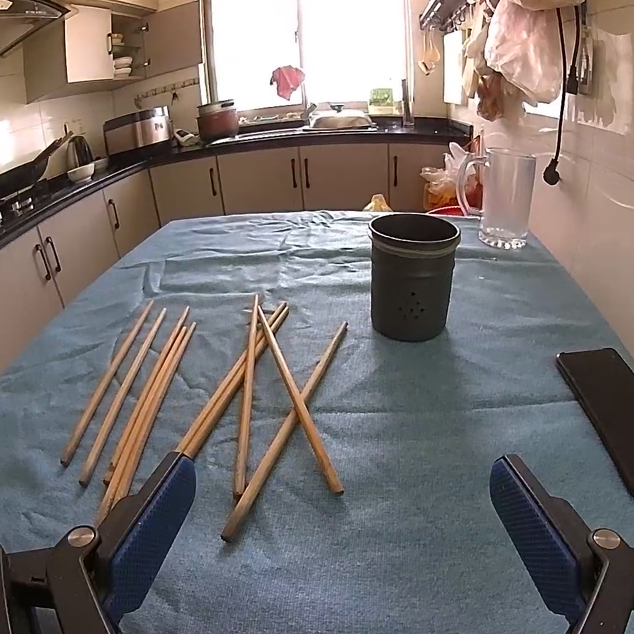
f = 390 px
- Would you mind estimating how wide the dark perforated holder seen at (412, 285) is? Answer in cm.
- 7.3 cm
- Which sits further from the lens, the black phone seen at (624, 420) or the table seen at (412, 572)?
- The black phone
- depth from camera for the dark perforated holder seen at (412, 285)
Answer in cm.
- 31.9 cm
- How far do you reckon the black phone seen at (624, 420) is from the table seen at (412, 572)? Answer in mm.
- 208 mm
